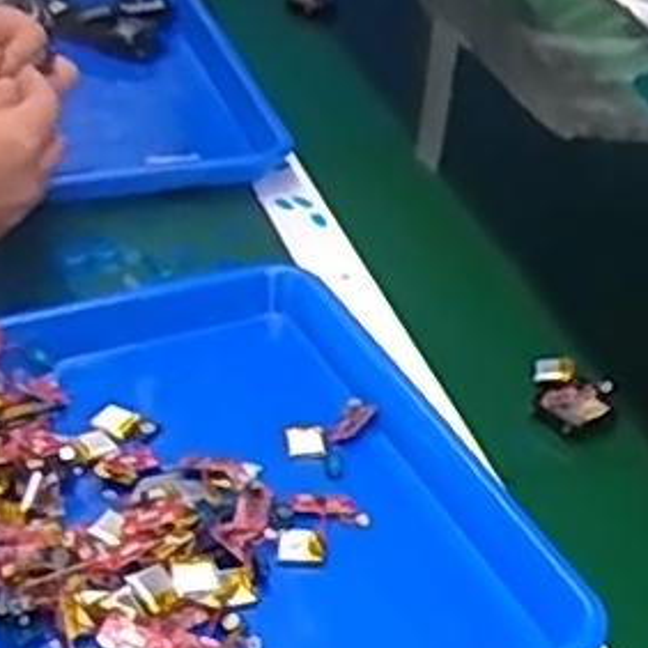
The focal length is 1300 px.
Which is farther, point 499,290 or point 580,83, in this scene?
point 499,290

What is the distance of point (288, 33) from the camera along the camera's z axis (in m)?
1.219

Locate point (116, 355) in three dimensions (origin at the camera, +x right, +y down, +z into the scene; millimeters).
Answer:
(-112, 18, 714)

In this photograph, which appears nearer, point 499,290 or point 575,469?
point 575,469

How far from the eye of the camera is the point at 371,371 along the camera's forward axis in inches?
28.78

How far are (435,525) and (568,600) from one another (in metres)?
0.090

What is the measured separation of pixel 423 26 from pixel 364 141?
259 mm

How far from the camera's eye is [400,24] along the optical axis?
5.160ft

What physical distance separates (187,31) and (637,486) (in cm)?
65.7

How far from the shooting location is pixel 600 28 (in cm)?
133.1

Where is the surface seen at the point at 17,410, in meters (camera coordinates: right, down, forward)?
(-0.151, 0.043, 0.652)

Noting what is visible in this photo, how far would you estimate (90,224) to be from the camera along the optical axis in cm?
84.1

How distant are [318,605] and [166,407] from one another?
182 millimetres

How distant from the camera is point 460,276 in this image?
65.94 inches

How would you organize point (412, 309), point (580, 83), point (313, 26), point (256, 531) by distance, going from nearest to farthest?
1. point (256, 531)
2. point (313, 26)
3. point (580, 83)
4. point (412, 309)

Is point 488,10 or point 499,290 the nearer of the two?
point 488,10

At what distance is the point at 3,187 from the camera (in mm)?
694

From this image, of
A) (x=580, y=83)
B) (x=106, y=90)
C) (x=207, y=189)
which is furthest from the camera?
(x=580, y=83)

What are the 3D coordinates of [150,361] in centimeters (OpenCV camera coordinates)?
(-9.4, 2.1, 71.9)

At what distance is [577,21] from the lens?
1.334 metres

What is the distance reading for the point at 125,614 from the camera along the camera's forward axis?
0.528 m

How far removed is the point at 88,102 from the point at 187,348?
429 mm

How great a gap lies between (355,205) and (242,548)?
0.964 m
